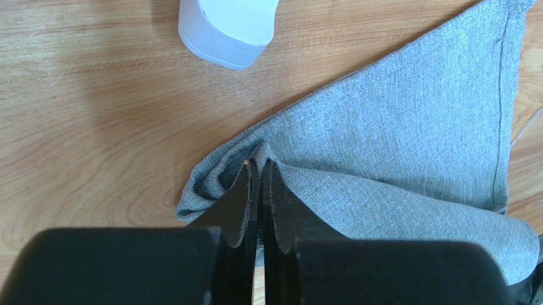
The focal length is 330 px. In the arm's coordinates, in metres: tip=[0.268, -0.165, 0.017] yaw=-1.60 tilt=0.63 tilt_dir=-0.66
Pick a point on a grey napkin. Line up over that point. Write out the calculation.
Grey napkin: at (420, 117)
Where the gripper would land: (253, 158)
Error right in the image ≈ 0.108 m
Error up in the image ≈ 0.007 m
Image right, in the arm's axes = (cos(yaw), sin(yaw)) = (cos(-1.60), sin(-1.60)) = (-0.029, -1.000)
Image up, in the arm's axes = (-sin(yaw), cos(yaw)) = (1.000, -0.029)
Move = error right · image right + error up · image up = 0.108 · (-0.029, -1.000) + 0.007 · (1.000, -0.029) = (0.004, -0.108) m
Goal = tip + move = (0.268, -0.165) + (0.004, -0.108) = (0.272, -0.273) m
Length of the move = √(0.004² + (-0.108)²) = 0.108 m
Lined up already (within 0.02 m)? 0.108 ≥ 0.02, so no
